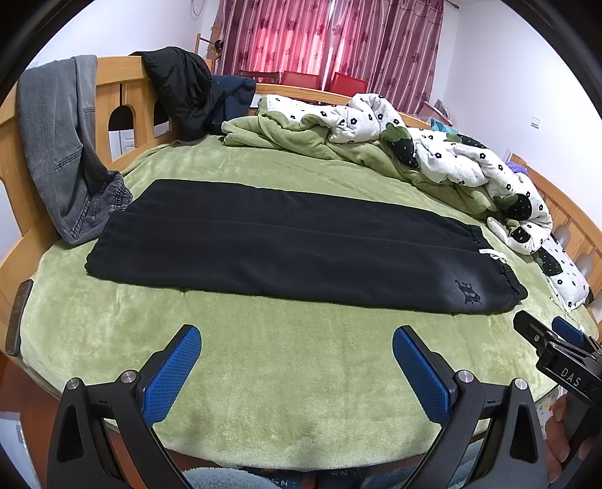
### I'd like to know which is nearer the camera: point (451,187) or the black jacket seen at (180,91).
the black jacket seen at (180,91)

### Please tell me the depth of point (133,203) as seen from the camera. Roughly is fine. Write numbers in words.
thirty-nine centimetres

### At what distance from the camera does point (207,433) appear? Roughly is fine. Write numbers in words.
seventeen centimetres

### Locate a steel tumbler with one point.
no steel tumbler in this image

